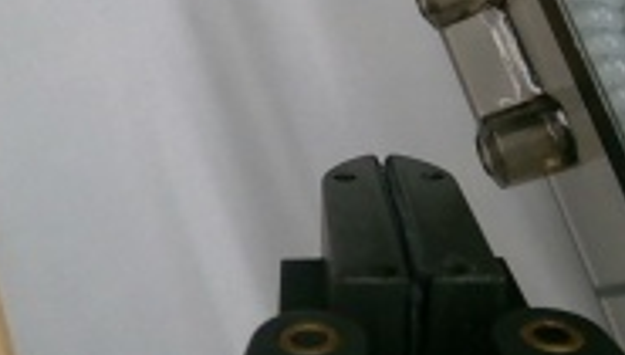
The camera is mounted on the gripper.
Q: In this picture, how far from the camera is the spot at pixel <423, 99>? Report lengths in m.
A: 0.188 m
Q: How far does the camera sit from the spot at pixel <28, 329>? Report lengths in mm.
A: 177 mm
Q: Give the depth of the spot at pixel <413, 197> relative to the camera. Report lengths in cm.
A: 9.2 cm
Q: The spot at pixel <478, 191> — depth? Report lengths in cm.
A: 18.3 cm
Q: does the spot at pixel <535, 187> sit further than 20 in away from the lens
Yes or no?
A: No
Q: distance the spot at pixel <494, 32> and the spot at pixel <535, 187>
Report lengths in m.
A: 0.087 m
